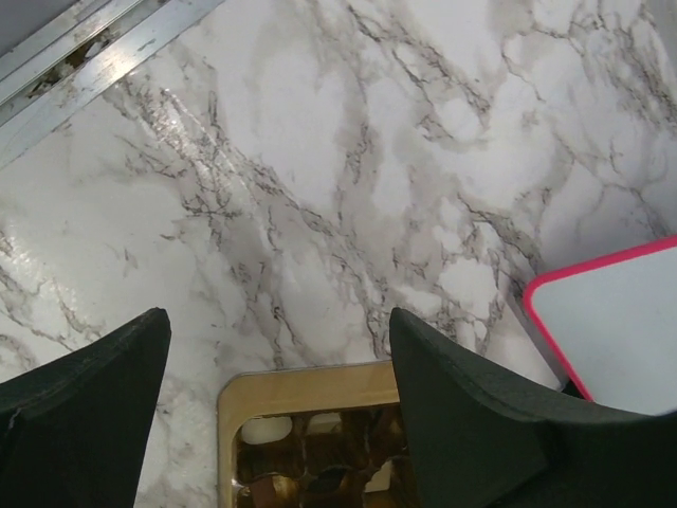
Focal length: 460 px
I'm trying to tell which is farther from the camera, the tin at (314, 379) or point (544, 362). point (544, 362)
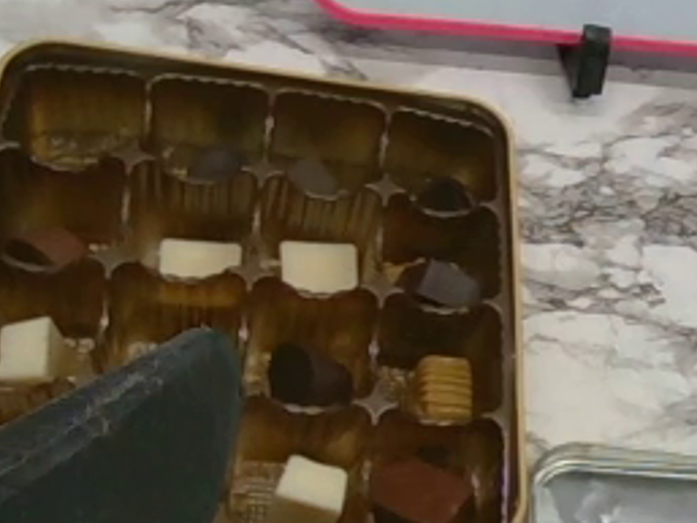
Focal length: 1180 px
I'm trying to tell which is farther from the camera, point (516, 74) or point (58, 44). point (516, 74)
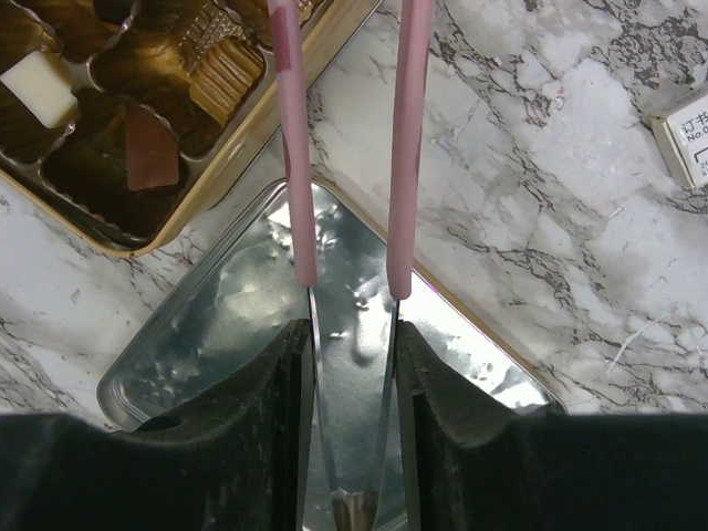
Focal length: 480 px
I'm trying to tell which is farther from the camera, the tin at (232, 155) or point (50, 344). point (50, 344)
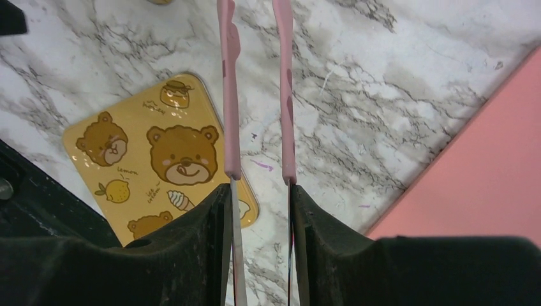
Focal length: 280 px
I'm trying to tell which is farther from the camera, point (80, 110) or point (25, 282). point (80, 110)
